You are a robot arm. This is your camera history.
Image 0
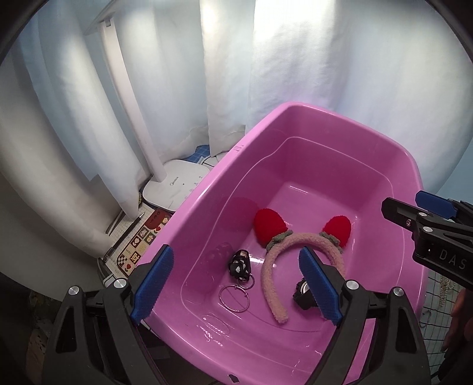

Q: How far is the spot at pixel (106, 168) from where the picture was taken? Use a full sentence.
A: From the viewpoint of this photo, the spot at pixel (106, 168) is 24.9 cm away.
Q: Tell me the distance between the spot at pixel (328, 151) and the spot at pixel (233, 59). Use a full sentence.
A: Between the spot at pixel (328, 151) and the spot at pixel (233, 59), the distance is 24.5 cm.
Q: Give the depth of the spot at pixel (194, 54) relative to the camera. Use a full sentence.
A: Looking through the camera, the spot at pixel (194, 54) is about 28.9 cm away.
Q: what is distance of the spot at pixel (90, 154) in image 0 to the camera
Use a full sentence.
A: The camera depth at the spot at pixel (90, 154) in image 0 is 21.1 cm.
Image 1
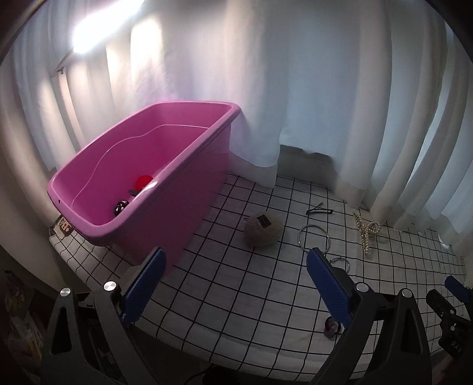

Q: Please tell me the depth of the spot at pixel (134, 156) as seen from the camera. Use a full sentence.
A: The spot at pixel (134, 156) has a depth from the camera of 38.3 cm.
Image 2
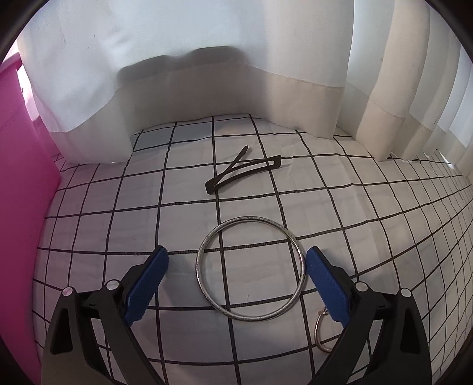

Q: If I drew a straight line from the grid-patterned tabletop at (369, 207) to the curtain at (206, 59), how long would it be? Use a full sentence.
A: The 3D distance between the grid-patterned tabletop at (369, 207) and the curtain at (206, 59) comes to 21.9 cm.
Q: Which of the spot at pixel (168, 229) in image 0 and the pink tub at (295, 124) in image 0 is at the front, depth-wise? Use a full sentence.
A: Looking at the spot at pixel (168, 229) in image 0 and the pink tub at (295, 124) in image 0, what sits nearer the lens is the spot at pixel (168, 229) in image 0.
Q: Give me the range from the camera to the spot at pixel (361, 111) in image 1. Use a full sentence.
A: The camera depth at the spot at pixel (361, 111) in image 1 is 24.3 cm.
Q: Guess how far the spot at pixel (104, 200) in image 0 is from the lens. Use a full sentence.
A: The distance from the camera to the spot at pixel (104, 200) in image 0 is 33.2 cm.
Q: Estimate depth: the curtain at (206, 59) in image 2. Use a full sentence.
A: The z-distance from the camera to the curtain at (206, 59) in image 2 is 14.9 cm.
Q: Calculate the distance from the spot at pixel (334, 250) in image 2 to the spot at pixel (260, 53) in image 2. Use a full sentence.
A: Between the spot at pixel (334, 250) in image 2 and the spot at pixel (260, 53) in image 2, the distance is 18.2 cm.
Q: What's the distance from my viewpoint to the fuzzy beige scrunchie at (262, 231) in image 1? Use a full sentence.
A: From the lens, the fuzzy beige scrunchie at (262, 231) in image 1 is about 31.2 cm away.
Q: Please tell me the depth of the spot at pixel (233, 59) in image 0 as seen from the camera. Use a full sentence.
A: The distance between the lens and the spot at pixel (233, 59) in image 0 is 26.4 cm.
